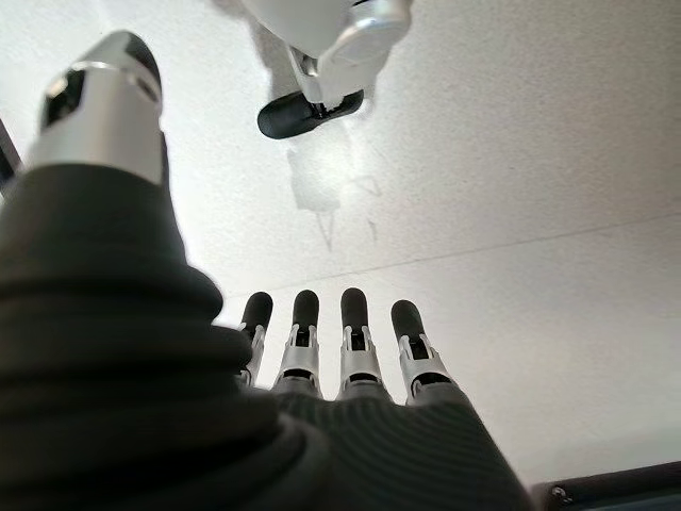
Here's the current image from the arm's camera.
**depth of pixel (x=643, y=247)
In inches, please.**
29.5 inches

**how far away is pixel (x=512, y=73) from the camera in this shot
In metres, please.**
0.605 metres

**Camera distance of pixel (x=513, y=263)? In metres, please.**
0.743 metres

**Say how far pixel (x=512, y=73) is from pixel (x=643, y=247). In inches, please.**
19.9 inches

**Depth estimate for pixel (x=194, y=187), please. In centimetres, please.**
64.9 centimetres

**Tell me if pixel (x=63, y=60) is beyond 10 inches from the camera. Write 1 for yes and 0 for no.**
1

